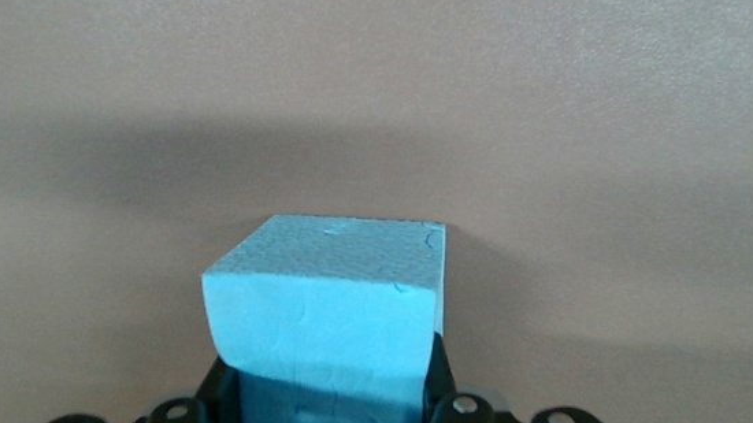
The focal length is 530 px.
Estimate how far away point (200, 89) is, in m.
0.185
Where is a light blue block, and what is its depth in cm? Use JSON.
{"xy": [326, 304], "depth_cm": 12.2}
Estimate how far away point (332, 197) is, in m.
0.184
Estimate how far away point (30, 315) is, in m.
0.203
